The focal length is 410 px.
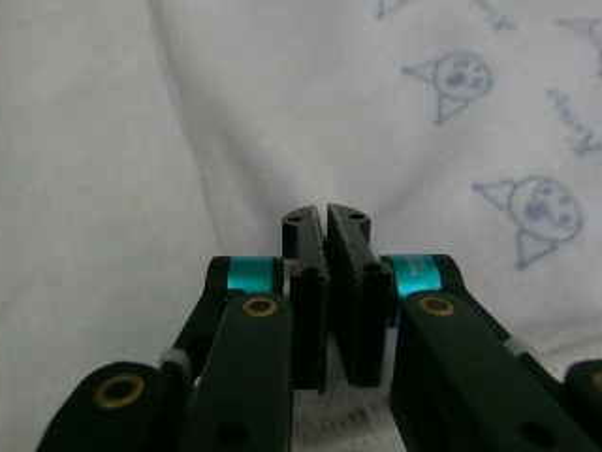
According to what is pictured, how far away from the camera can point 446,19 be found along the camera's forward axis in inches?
7.63

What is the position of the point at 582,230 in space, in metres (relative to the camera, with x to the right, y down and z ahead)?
(0.092, 0.002, 0.138)

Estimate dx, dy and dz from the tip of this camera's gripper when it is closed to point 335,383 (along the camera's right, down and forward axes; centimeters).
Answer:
(0.5, 3.1, -1.4)

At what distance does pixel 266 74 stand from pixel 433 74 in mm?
76

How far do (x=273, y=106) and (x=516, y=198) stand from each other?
0.346 ft

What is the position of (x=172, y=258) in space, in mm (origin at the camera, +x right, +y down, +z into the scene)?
(-48, 12, 151)

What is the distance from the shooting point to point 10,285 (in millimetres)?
144

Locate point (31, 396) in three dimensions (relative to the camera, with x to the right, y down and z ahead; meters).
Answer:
(-0.080, 0.050, 0.116)

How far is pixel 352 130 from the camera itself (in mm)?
178

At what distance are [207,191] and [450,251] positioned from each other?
95 millimetres

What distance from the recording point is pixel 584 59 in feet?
0.60

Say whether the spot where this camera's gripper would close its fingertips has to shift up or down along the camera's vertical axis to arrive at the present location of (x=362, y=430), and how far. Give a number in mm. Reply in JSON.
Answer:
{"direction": "down", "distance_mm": 42}

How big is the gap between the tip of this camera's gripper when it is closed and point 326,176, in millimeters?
61

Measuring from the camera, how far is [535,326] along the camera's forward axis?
0.12 metres

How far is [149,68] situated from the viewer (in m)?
0.20

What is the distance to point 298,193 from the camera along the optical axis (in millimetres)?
162

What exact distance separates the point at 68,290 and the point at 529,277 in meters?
0.16

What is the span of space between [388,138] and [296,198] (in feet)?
0.16

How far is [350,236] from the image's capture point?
0.309ft

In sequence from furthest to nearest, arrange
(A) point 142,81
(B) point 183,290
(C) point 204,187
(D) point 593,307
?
(A) point 142,81 > (C) point 204,187 > (B) point 183,290 > (D) point 593,307

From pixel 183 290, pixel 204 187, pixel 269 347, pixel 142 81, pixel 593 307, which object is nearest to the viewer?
pixel 269 347

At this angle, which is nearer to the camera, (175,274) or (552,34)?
(175,274)

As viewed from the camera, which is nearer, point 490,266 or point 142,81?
point 490,266

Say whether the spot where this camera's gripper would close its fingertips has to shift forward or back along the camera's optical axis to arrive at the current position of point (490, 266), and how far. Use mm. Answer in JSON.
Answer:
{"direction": "forward", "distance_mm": 23}

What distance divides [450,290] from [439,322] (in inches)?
0.84

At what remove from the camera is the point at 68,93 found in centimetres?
19.4

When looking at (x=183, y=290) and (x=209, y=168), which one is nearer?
(x=183, y=290)
